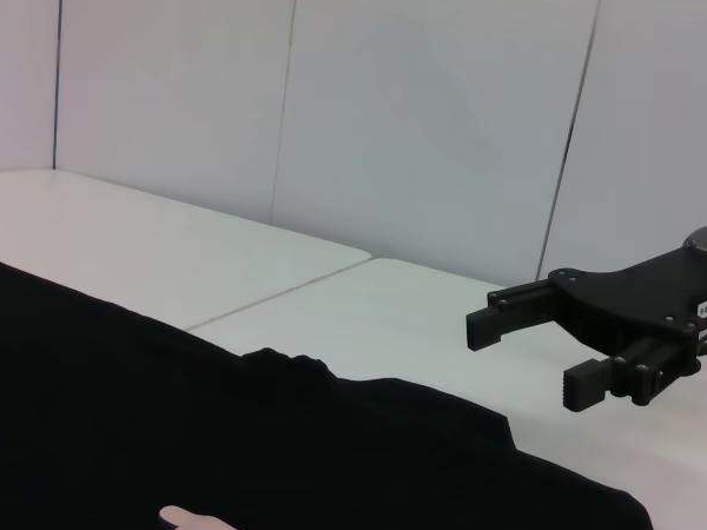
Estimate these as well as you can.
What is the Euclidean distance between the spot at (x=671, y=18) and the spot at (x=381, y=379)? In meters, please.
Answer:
Approximately 0.524m.
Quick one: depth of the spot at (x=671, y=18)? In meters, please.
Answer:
0.765m, roughly.
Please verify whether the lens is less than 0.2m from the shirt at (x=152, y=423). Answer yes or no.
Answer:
No
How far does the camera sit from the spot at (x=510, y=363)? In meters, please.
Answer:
Roughly 0.627m from the viewpoint.
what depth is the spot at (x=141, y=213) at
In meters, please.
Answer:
Roughly 0.929m.
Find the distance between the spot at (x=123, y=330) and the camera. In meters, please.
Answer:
0.552m or so.
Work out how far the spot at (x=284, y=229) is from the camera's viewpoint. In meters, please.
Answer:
0.983m, roughly.
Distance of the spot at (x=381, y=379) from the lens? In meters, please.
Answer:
Around 0.524m.
